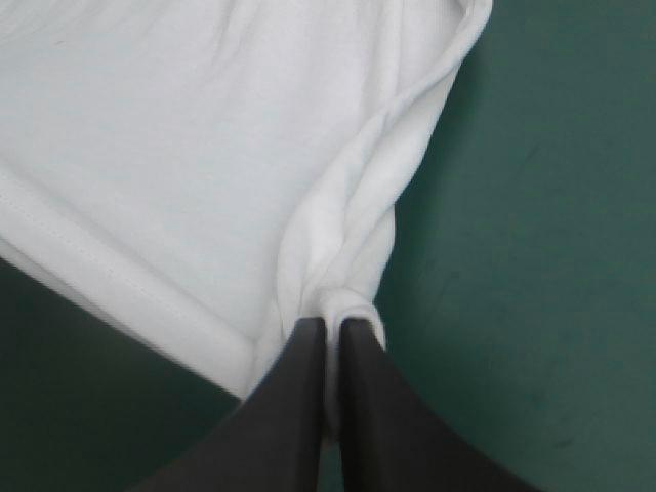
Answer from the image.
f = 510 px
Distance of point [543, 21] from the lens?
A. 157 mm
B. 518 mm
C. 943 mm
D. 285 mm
D. 285 mm
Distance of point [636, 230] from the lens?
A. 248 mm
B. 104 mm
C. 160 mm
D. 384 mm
A. 248 mm
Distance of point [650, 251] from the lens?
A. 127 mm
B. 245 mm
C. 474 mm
B. 245 mm
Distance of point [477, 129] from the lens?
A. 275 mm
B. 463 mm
A. 275 mm
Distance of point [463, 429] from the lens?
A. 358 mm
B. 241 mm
B. 241 mm
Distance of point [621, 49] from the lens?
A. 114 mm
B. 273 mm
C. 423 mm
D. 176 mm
B. 273 mm
